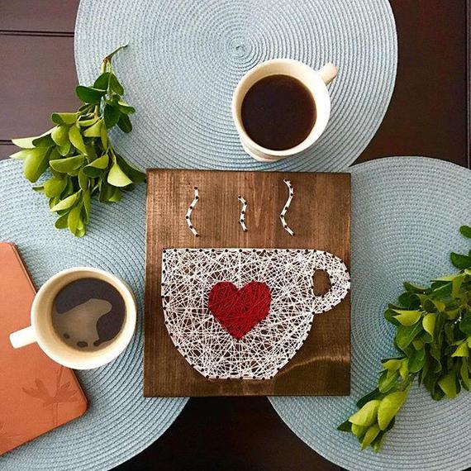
Taking depth into account, the green leafy branch seen at (83, 153) and the string art wall art seen at (246, 283) are 22.2 centimetres apart.
Measured end to end, the green leafy branch seen at (83, 153) is approximately 20.3 centimetres.
The breadth of the green leafy branch seen at (83, 153) is about 14.2 centimetres.
